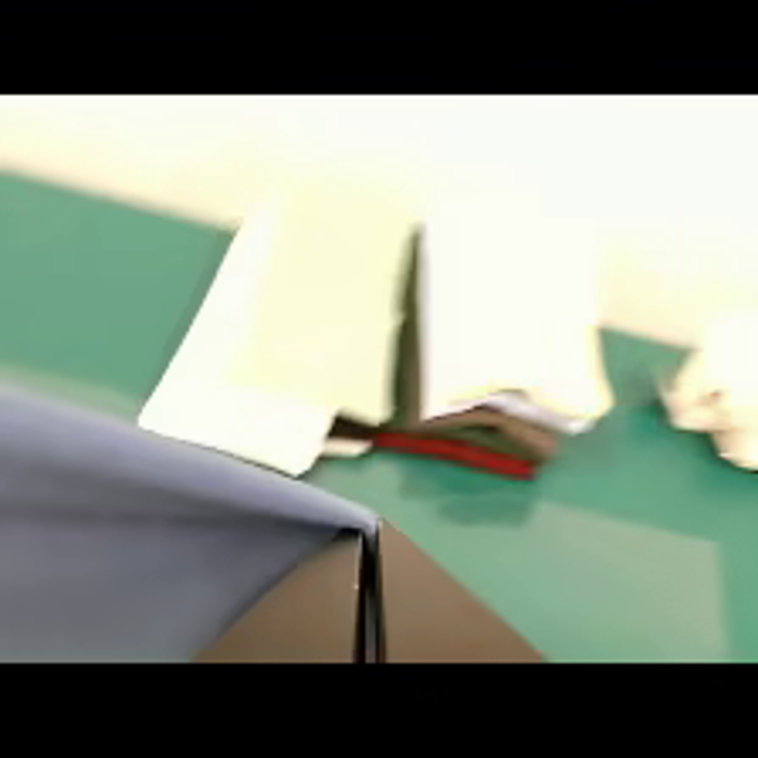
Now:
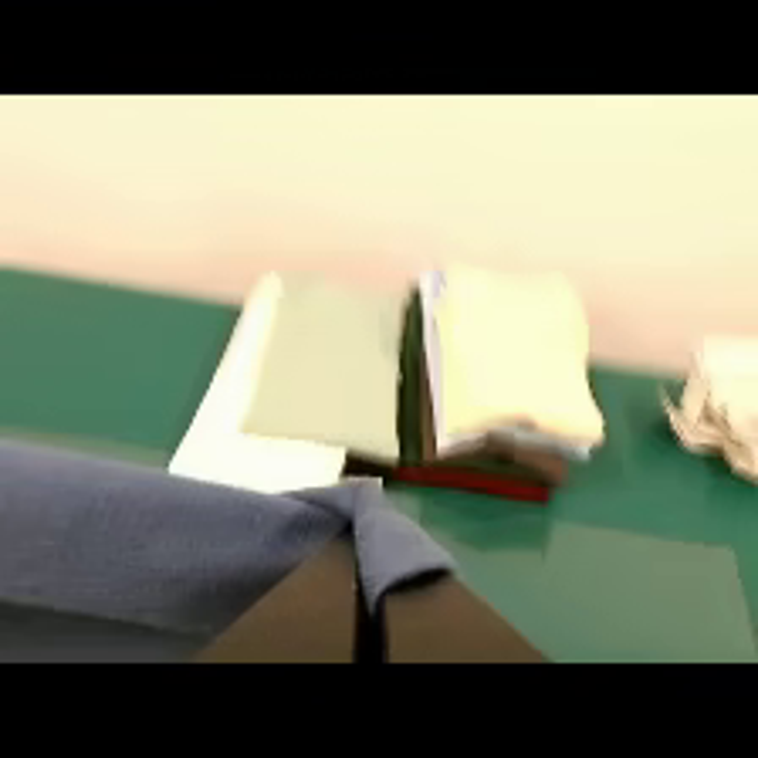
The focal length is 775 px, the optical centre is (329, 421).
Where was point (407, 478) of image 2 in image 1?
[392, 443]
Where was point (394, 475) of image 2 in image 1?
[379, 439]
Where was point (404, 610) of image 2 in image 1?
on the gripper
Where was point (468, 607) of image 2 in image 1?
on the gripper
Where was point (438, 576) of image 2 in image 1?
on the gripper
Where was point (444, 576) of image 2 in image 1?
on the gripper
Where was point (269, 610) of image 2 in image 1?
on the gripper
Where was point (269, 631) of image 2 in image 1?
on the gripper
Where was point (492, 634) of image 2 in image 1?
on the gripper
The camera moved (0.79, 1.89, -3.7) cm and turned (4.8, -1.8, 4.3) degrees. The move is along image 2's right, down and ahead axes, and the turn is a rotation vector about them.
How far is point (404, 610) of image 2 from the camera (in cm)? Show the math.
In image 1: it moves with the camera, so can't triangulate
Depth ≈ 12.2 cm
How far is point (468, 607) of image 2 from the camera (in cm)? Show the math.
In image 1: it moves with the camera, so can't triangulate
Depth ≈ 12.1 cm
